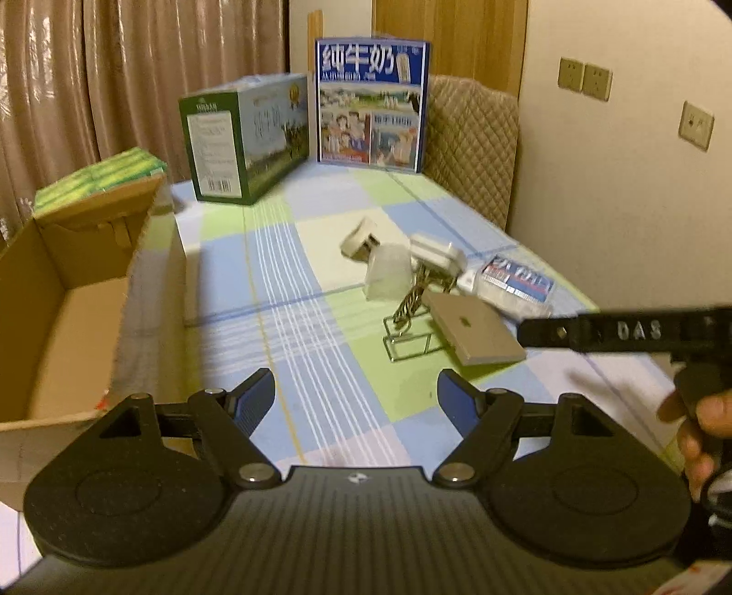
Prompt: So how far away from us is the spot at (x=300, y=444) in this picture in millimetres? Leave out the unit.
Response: 241

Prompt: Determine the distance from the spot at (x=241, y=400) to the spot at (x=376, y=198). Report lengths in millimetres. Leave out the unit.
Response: 512

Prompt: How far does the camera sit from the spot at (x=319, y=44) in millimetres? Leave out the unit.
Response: 538

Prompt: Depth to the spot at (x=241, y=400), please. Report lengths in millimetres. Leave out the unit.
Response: 103

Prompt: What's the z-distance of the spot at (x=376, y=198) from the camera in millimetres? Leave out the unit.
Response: 572

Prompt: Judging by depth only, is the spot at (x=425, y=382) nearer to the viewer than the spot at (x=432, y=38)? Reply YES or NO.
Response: YES

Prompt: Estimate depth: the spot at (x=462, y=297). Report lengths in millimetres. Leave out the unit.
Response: 332

